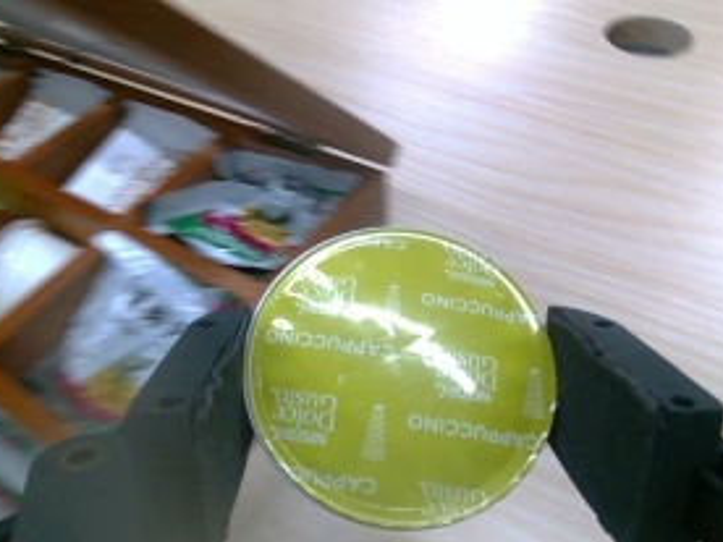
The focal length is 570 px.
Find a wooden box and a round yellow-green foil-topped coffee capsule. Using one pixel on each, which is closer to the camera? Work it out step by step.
Wooden box: pixel (268, 116), depth ≈ 19.3 cm
Round yellow-green foil-topped coffee capsule: pixel (399, 373), depth ≈ 8.7 cm
Compare the depths: 8.7 < 19.3
Closer: round yellow-green foil-topped coffee capsule
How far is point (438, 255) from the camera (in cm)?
9.2
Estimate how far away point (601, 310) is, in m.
0.221
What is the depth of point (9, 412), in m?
0.153
